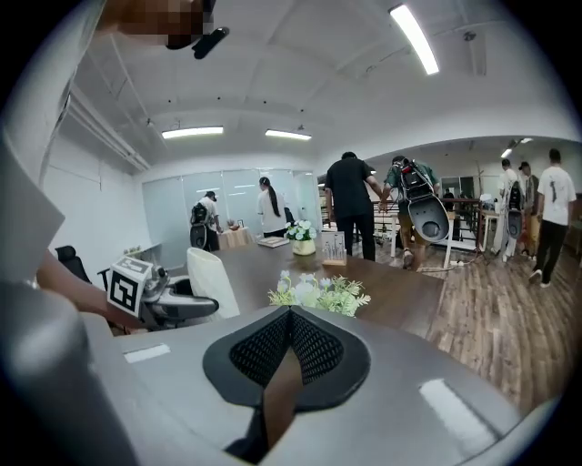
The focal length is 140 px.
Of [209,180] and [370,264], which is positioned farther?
[209,180]

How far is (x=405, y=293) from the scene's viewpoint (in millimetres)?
291

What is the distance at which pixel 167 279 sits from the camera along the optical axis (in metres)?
0.21

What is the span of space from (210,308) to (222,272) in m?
0.06

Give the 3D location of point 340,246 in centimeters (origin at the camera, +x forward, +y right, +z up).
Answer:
(53.3, 20.2, -4.1)

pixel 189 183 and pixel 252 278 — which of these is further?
pixel 189 183

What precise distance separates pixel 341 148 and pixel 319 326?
467.6 cm

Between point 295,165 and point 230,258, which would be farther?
point 295,165

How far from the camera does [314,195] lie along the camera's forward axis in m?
4.83

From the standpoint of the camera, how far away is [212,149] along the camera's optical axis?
3.10 meters

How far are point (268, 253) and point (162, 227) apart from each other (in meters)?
3.60

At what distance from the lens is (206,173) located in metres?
3.12

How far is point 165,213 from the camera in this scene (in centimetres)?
270.9

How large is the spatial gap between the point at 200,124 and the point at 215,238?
2.90 meters

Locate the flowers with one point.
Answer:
(318, 294)

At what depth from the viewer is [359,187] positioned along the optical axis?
4.313 feet

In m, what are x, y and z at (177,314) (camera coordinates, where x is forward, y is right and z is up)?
(0.155, -0.169, -0.118)

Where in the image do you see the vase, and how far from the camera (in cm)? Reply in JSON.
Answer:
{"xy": [214, 282], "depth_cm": 19.7}

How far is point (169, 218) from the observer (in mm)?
2764
